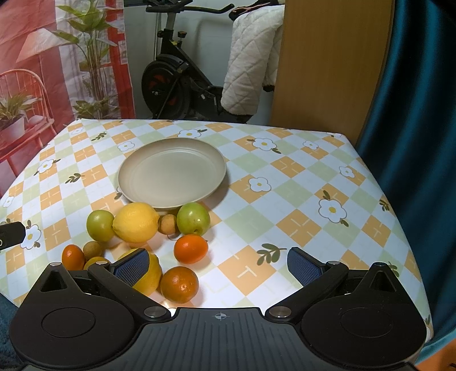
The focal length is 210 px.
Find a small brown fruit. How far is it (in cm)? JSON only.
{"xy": [169, 224], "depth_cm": 29.1}
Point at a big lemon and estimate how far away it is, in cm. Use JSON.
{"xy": [136, 222], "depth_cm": 26.2}
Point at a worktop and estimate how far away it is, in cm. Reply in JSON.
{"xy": [285, 183], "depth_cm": 38.7}
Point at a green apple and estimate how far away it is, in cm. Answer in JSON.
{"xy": [100, 225], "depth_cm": 26.5}
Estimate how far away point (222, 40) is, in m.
1.121
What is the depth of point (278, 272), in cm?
26.5
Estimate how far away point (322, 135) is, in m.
0.542
